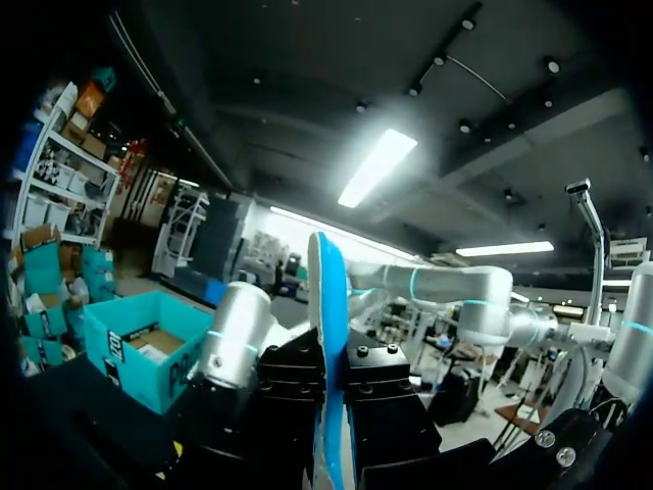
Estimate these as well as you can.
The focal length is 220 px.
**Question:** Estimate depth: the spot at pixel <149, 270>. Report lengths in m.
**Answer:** That's 3.11 m.

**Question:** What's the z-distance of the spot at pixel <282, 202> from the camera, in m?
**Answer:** I'd estimate 4.36 m.

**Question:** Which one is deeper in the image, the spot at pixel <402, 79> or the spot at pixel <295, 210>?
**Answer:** The spot at pixel <295, 210> is further.

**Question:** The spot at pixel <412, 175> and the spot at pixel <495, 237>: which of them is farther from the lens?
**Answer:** Probably the spot at pixel <495, 237>.

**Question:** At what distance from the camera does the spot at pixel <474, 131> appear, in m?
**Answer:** Roughly 1.54 m from the viewpoint.

